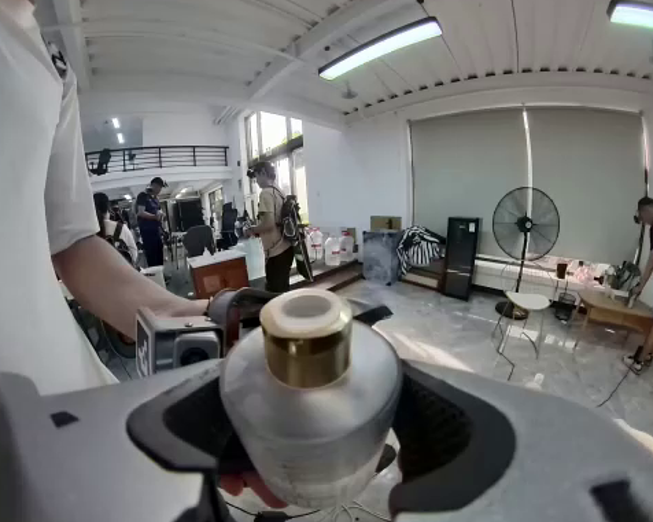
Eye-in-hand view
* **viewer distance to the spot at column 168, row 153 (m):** 6.05
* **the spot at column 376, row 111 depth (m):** 3.12
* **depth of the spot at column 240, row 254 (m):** 2.33
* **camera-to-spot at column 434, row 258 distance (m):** 2.87
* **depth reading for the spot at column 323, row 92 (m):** 2.67
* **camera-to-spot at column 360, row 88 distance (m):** 2.58
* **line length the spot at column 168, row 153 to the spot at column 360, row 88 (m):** 7.51
